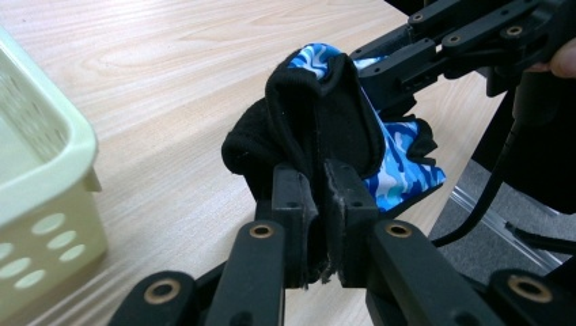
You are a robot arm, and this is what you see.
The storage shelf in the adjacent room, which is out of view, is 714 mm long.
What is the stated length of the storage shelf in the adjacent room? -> The stated length of the storage shelf is 714 mm.
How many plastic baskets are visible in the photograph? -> One plastic basket is visible.
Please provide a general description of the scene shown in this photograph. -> A black gripper extends from the bottom of the view over a light wood-grain tabletop, with a black fabric item bearing a blue camouflage pattern at its jaws. Another black mechanical arm reaches in from the upper right, where part of a person's hand is visible. A pale plastic basket with holes in its side stands at the left.
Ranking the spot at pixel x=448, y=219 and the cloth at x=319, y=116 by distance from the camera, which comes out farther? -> the spot at pixel x=448, y=219
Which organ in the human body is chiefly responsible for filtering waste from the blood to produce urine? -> The kidney is chiefly responsible for filtering waste from the blood to produce urine.
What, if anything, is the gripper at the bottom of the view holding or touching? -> It is gripping a black fabric item with a blue camouflage pattern.
